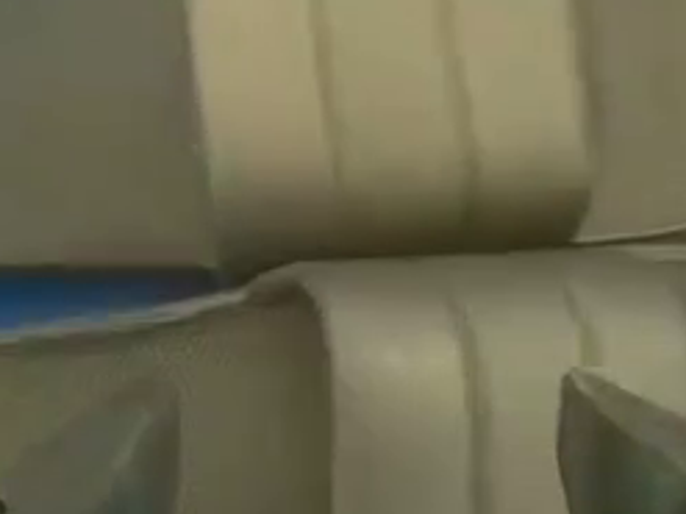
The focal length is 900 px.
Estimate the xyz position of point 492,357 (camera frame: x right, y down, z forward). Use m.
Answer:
(0.029, 0.019, 0.176)

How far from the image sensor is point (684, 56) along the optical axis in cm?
21.5

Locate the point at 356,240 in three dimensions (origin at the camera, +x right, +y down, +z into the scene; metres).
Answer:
(0.003, -0.003, 0.196)

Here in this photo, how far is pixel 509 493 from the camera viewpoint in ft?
0.56

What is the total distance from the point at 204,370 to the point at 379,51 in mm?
75

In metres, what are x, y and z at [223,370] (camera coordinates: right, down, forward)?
(-0.025, 0.024, 0.185)

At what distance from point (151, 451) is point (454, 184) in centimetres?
11.3

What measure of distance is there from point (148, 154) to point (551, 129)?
3.88 inches

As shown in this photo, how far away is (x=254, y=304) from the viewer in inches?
7.37

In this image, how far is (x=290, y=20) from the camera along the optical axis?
18.3cm

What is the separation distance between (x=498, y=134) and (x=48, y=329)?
10.3cm

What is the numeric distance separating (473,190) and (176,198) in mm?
77

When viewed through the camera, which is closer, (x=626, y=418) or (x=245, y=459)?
(x=626, y=418)

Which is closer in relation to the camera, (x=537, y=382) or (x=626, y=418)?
(x=626, y=418)

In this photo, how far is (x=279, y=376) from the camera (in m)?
0.18

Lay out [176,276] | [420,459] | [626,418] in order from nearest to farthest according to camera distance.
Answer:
[626,418] < [420,459] < [176,276]

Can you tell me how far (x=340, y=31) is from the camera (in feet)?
0.60

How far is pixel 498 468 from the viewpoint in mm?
171

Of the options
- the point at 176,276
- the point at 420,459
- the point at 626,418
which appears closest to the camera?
the point at 626,418

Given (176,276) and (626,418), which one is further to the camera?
(176,276)

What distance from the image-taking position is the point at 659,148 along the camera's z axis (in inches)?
8.42

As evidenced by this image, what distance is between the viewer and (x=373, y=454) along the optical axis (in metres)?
0.17

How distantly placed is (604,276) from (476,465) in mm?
53
